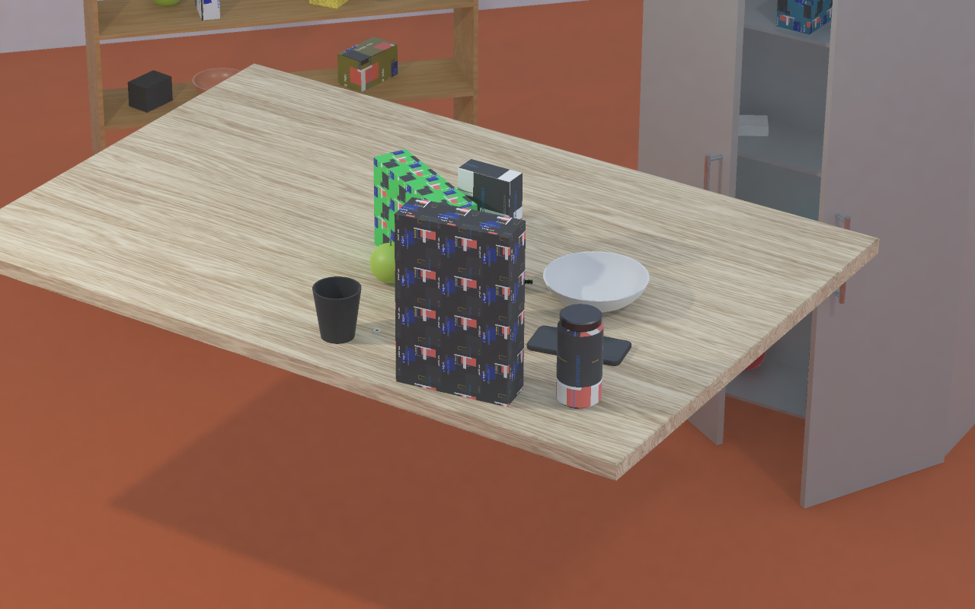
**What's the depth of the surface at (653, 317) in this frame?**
4.8 m

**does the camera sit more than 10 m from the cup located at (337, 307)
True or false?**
False

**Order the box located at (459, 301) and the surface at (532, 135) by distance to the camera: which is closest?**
The box located at (459, 301)

